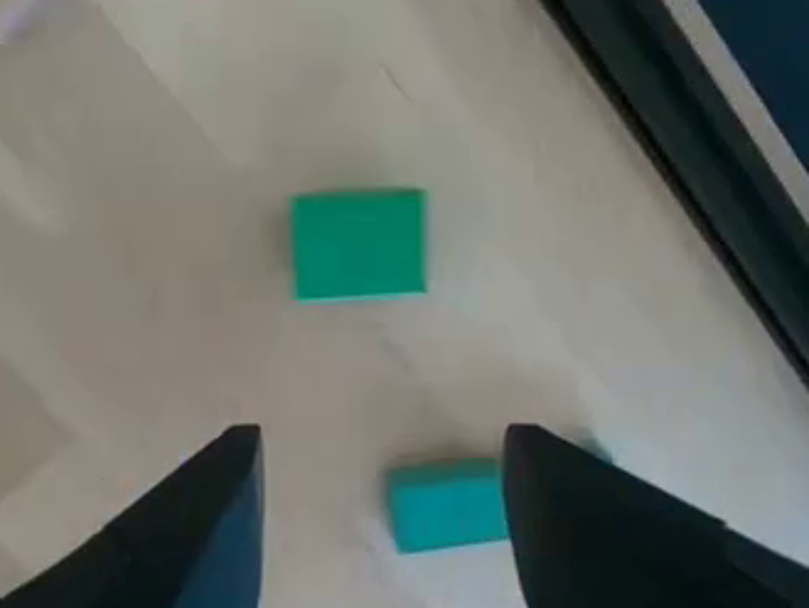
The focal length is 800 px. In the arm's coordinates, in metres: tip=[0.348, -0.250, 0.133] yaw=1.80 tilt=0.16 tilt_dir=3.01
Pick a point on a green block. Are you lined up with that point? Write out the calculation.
Green block: at (360, 247)
Going straight down, the gripper lands at: (306, 297)
Gap right in the picture ≈ 0.015 m
Gap up in the picture ≈ 0.015 m
Picture right, in the arm's axes = (cos(yaw), sin(yaw)) = (cos(1.80), sin(1.80)) = (-0.227, 0.974)
Picture up, in the arm's axes = (-sin(yaw), cos(yaw)) = (-0.974, -0.227)
Move = gap right × picture right + gap up × picture up = 0.015 × (-0.227, 0.974) + 0.015 × (-0.974, -0.227) = (-0.018, 0.011) m
New position = tip + move = (0.348, -0.250) + (-0.018, 0.011) = (0.330, -0.239) m
Distance to move = √((-0.018)² + 0.011²) = 0.021 m
Lined up (within 0.02 m)? 0.021 ≥ 0.02, so no
